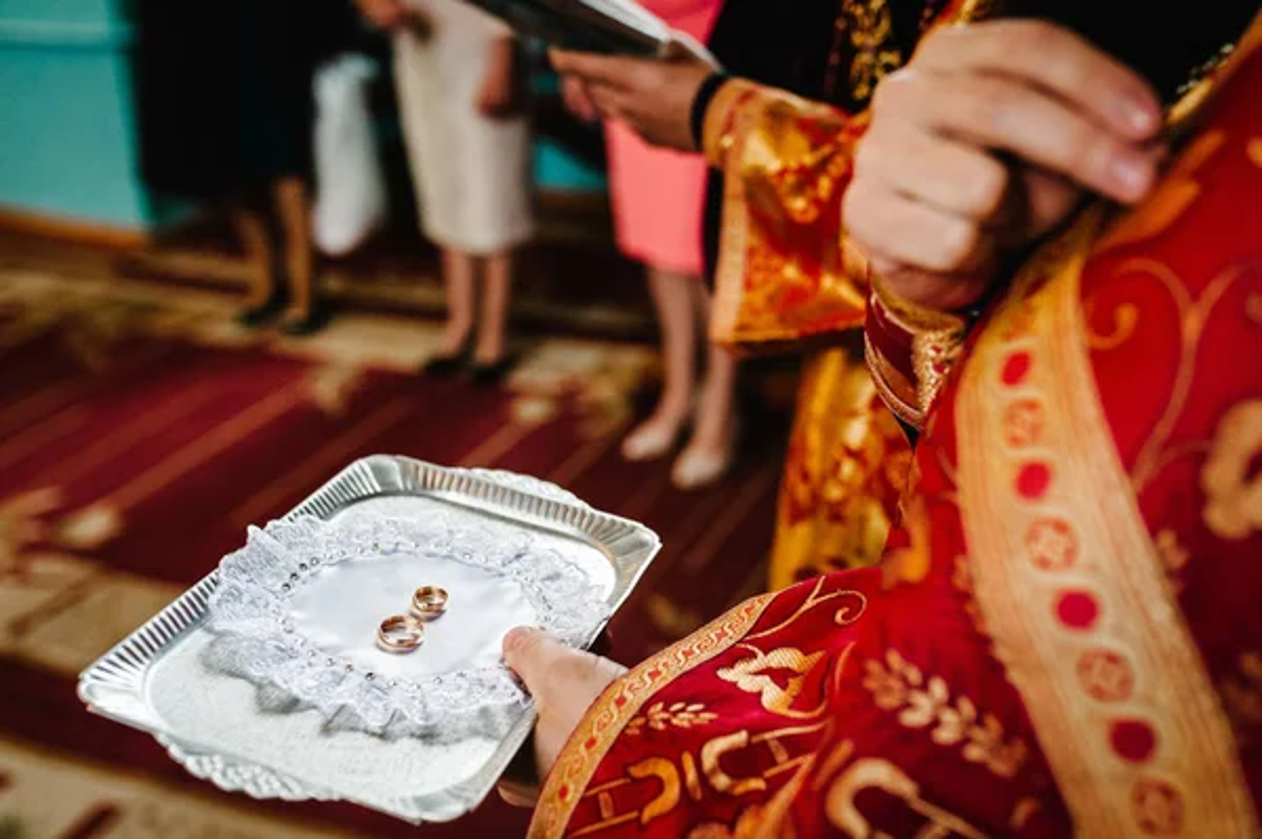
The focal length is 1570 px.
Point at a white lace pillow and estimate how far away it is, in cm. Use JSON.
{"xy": [341, 673], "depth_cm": 88.3}
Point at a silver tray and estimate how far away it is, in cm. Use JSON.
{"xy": [360, 751], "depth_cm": 84.2}
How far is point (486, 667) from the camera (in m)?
0.907
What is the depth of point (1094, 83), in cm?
69.3
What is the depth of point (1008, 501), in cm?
73.7
